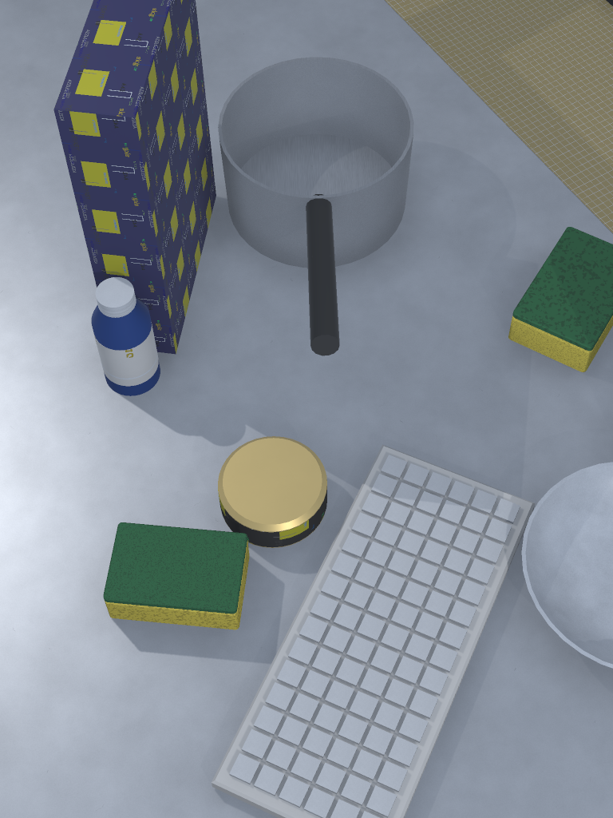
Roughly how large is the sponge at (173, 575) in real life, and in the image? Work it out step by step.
Physical size ≈ 10.2 cm
Edges: (109, 569), (245, 582)
Size in the image = √((245 - 109)² + (582 - 569)²) = 137 px
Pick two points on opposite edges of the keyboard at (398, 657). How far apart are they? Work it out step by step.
Physical size ≈ 12.9 cm
Edges: (296, 614), (460, 683)
Size in the image = √((460 - 296)² + (683 - 614)²) = 178 px
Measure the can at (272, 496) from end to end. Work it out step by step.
Physical size ≈ 8.8 cm
Edges: (272, 436), (272, 547)
Size in the image = 547 - 436 = 111 px
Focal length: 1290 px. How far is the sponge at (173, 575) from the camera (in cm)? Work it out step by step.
Distance = focal length · physical size / size in the image = 1290 · 10.2 / 137 = 96.0 cm
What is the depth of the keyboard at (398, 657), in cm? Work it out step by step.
Distance = focal length · physical size / size in the image = 1290 · 12.9 / 178 = 93.5 cm
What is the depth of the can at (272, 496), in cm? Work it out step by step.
Distance = focal length · physical size / size in the image = 1290 · 8.8 / 111 = 102.3 cm
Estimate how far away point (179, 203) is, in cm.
104.4
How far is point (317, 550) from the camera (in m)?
1.00
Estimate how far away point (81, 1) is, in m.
1.35
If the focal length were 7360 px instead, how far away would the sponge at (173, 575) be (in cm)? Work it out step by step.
Distance = focal length · physical size / size in the image = 7360 · 10.2 / 137 = 548.0 cm
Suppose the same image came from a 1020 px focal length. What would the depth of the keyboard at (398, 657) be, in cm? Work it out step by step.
Distance = focal length · physical size / size in the image = 1020 · 12.9 / 178 = 73.9 cm
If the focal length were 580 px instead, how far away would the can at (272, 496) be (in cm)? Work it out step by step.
Distance = focal length · physical size / size in the image = 580 · 8.8 / 111 = 46.0 cm
